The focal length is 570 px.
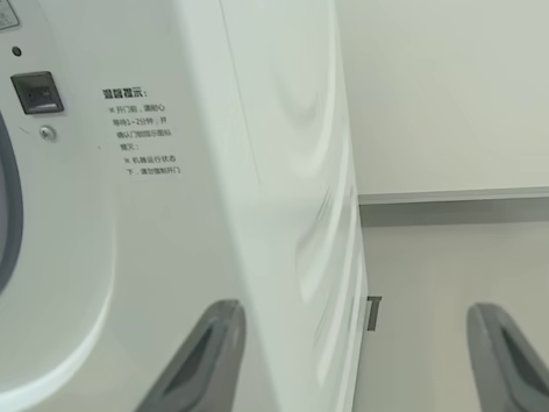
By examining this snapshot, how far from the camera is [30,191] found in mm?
356

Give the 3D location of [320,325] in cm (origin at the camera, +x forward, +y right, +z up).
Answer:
(50.5, 4.0, -10.5)

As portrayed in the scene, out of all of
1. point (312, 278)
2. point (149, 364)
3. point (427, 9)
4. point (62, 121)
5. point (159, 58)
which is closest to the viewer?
point (159, 58)

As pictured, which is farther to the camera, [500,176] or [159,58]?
[500,176]

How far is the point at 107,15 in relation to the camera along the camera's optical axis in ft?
0.918

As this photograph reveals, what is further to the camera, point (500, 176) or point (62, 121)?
point (500, 176)

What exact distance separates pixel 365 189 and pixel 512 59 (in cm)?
30.3

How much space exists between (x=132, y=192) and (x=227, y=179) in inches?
2.04

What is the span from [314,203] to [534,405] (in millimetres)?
435

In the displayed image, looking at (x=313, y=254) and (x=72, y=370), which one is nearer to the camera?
(x=72, y=370)

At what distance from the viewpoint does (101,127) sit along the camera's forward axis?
0.305 meters

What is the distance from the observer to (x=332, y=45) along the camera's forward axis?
2.174ft

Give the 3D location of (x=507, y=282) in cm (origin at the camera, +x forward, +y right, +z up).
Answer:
(87.0, 36.6, -11.6)

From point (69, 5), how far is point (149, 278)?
0.474 ft

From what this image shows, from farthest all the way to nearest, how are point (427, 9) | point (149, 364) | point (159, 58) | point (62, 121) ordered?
point (427, 9), point (149, 364), point (62, 121), point (159, 58)

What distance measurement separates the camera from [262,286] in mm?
353

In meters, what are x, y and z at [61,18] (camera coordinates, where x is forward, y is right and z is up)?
(0.284, -0.094, 0.082)

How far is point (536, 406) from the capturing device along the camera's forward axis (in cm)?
8.1

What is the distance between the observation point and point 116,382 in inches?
15.45

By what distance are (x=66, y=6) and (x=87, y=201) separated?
0.356 feet

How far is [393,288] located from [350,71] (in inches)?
13.43

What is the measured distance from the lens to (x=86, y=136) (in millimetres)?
326

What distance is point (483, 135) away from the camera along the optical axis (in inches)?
36.47
